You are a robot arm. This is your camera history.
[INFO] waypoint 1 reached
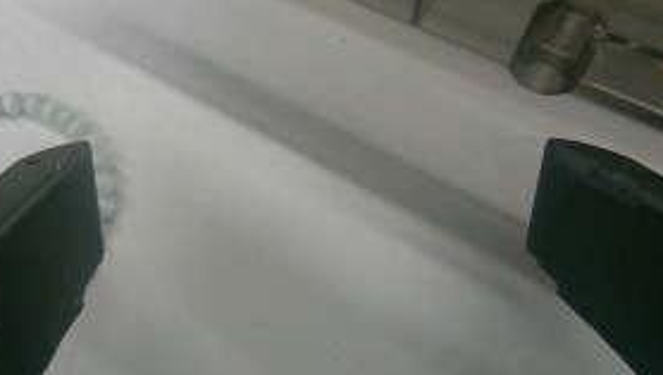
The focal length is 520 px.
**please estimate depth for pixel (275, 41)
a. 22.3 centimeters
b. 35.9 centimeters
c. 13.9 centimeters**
c

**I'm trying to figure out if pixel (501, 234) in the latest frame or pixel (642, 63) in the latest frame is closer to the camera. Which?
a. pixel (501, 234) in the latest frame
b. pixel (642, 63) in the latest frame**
b

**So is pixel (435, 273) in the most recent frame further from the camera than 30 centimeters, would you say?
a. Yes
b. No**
b

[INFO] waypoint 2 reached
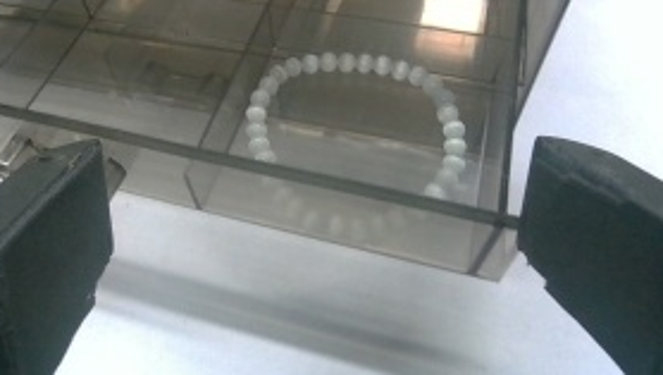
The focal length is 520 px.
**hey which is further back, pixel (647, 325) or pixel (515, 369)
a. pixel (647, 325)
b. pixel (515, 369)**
b

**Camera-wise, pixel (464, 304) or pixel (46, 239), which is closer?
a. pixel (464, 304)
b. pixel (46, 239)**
b

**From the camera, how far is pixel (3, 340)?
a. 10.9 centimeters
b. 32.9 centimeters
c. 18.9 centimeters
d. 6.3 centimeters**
d

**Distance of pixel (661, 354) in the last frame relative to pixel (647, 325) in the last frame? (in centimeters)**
0.4 centimeters

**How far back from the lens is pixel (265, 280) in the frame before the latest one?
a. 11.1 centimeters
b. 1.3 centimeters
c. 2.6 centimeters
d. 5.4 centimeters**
a

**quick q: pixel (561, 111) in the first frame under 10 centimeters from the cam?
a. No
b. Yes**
a

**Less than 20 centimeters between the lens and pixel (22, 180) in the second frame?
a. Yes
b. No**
a

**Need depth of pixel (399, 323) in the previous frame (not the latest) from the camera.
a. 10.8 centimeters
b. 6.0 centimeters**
a

